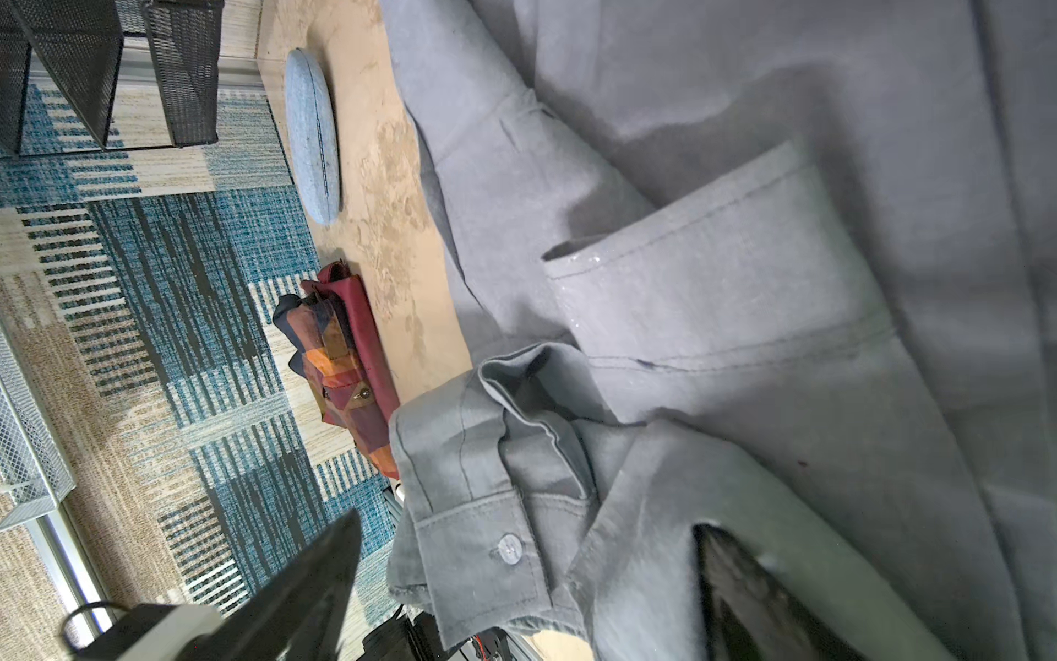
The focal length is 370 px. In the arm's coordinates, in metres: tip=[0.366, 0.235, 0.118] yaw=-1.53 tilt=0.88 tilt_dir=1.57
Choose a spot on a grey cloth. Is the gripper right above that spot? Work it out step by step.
Grey cloth: pixel (721, 310)
Where the gripper would land: (656, 426)
Gap right in the picture ≈ 0.011 m
Gap up in the picture ≈ 0.044 m
Picture right, in the arm's axes = (cos(yaw), sin(yaw)) = (cos(-1.53), sin(-1.53)) = (0.041, -0.999)
Picture up, in the arm's axes = (-sin(yaw), cos(yaw)) = (0.999, 0.041)
Move = gap right · picture right + gap up · picture up = 0.011 · (0.041, -0.999) + 0.044 · (0.999, 0.041) = (0.044, -0.009) m
Target = tip + move = (0.366, 0.235) + (0.044, -0.009) = (0.410, 0.226) m
Length of the move = √(0.044² + (-0.009)²) = 0.045 m
Lined up (within 0.02 m)? 0.045 ≥ 0.02, so no
